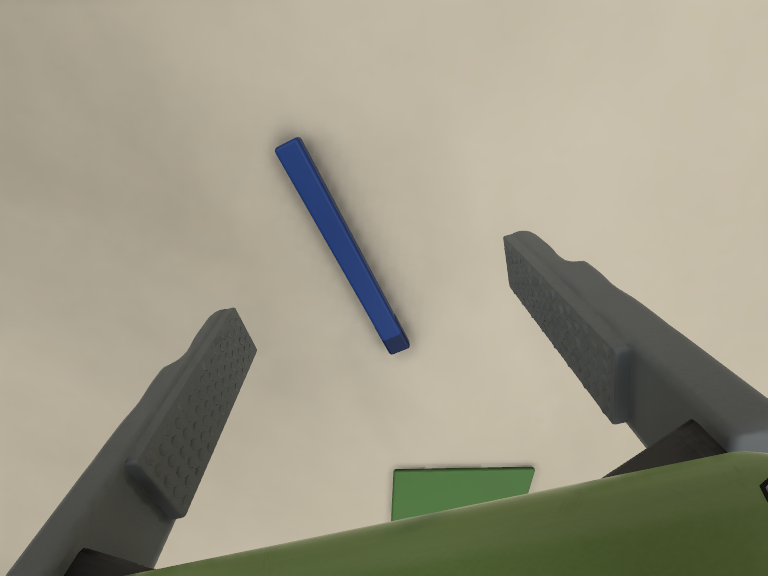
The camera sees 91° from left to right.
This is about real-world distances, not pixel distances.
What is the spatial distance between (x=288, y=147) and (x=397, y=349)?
12.6 cm

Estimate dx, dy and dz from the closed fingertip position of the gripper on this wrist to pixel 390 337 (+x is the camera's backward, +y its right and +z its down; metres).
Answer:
(-0.076, 0.008, 0.026)

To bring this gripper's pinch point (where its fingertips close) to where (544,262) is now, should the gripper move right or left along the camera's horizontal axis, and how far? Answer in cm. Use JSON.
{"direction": "right", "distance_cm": 5.2}

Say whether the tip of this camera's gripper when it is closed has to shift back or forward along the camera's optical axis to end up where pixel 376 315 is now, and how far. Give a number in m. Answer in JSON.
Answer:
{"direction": "forward", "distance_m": 0.068}

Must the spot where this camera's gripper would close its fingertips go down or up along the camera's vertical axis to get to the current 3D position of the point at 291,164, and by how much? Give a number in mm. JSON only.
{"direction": "up", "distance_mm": 61}

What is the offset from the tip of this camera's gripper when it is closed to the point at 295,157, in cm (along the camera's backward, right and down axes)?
(-2.8, -3.7, -6.4)

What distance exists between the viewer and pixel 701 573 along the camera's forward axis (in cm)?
3.3

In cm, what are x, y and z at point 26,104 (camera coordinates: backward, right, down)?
(-16.9, -16.1, -8.3)

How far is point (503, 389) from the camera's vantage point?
10.08 inches

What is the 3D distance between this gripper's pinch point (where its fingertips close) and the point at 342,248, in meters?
0.057

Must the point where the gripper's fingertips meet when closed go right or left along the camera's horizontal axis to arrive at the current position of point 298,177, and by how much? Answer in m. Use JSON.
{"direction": "left", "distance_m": 0.036}

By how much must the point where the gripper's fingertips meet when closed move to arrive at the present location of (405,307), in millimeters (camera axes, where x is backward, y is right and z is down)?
(-78, 17, 8)

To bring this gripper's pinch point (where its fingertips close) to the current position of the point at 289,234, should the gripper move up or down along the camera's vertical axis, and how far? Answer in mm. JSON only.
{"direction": "up", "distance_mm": 32}

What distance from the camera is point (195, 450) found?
103mm

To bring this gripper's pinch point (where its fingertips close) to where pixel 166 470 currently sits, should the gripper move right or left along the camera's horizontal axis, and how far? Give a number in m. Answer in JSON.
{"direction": "left", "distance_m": 0.049}

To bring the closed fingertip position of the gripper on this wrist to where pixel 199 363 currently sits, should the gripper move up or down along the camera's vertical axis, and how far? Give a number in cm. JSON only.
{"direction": "down", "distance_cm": 2.0}

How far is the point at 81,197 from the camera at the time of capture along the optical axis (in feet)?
0.619

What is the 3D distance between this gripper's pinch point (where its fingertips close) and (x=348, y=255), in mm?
57
